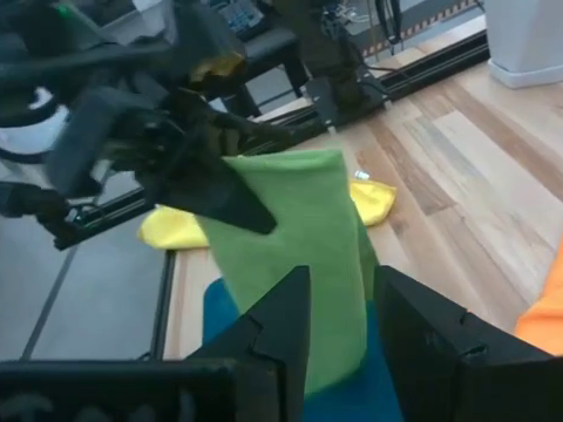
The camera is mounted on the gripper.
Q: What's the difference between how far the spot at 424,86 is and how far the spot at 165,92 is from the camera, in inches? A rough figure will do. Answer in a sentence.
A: The spot at 424,86 is more remote from the camera than the spot at 165,92 by 17 in.
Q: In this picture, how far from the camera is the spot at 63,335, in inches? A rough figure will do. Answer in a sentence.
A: The photo places the spot at 63,335 at a depth of 82 in.
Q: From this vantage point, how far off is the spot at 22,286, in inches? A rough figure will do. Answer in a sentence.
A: The camera sees the spot at 22,286 at a depth of 106 in.
